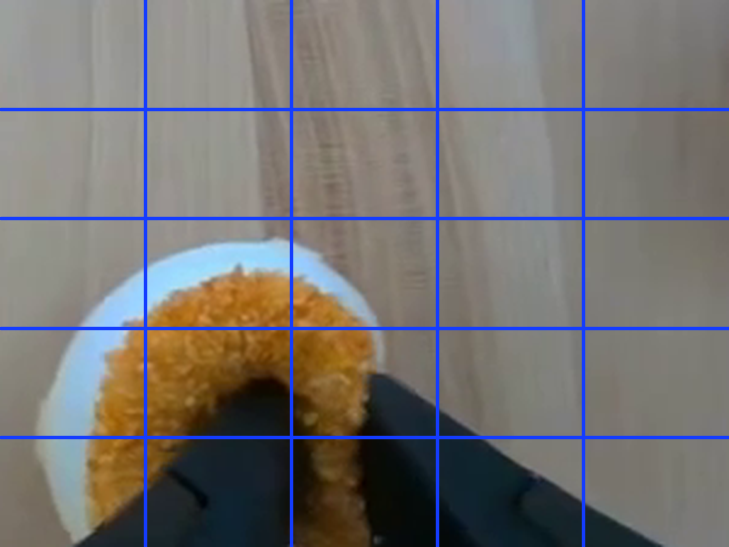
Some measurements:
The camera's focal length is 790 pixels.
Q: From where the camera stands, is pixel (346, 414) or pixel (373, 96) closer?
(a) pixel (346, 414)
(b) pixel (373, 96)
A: a
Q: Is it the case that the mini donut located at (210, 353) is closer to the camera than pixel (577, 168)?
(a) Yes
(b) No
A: a
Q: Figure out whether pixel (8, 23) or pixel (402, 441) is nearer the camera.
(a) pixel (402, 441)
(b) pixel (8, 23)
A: a
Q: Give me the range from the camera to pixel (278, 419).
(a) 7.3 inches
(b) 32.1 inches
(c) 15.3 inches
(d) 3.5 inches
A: d
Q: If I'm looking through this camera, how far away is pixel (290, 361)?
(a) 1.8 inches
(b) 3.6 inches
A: b
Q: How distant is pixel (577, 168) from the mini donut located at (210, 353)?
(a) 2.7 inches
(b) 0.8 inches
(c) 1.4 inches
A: a
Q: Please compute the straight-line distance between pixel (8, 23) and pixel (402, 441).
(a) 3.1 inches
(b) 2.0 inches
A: a
